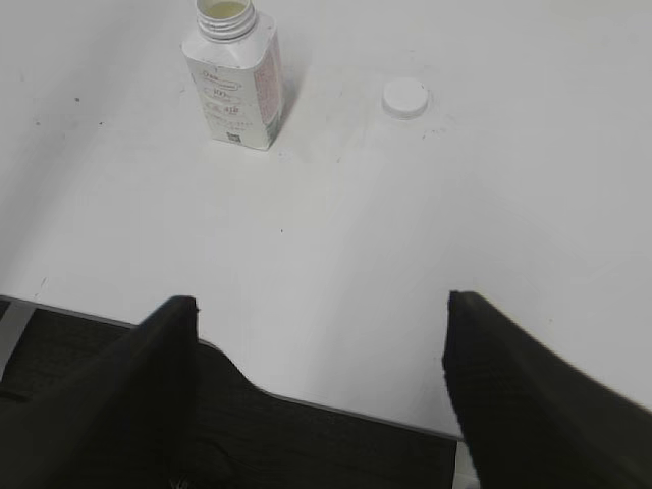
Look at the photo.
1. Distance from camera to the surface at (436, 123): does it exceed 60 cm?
no
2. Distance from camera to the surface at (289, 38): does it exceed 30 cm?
yes
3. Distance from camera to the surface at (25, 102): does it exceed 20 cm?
yes
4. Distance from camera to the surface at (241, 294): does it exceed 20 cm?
yes
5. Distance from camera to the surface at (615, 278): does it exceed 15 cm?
yes
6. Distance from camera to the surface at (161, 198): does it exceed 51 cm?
no
